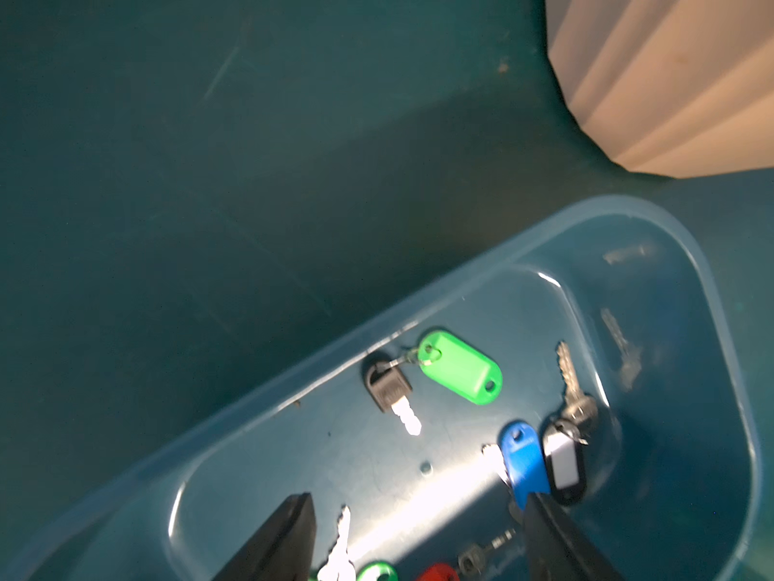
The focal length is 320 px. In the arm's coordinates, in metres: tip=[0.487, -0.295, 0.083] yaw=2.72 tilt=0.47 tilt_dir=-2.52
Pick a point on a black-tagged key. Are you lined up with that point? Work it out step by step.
Black-tagged key: at (561, 442)
Going straight down, the gripper lands at: (386, 413)
Gap right in the picture ~ 0.097 m
Gap up in the picture ~ -0.024 m
Picture right, in the arm's axes = (cos(yaw), sin(yaw)) = (cos(2.72), sin(2.72)) = (-0.912, 0.409)
Picture up, in the arm's axes = (-sin(yaw), cos(yaw)) = (-0.409, -0.912)
Move = gap right * picture right + gap up * picture up = 0.097 * (-0.912, 0.409) + (-0.024) * (-0.409, -0.912) = (-0.079, 0.062) m
Target = tip + move = (0.487, -0.295) + (-0.079, 0.062) = (0.408, -0.233) m
Distance to move = sqrt((-0.079)**2 + 0.062**2) = 0.100 m
Lined up (within 0.02 m)? 0.100 >= 0.02, so no
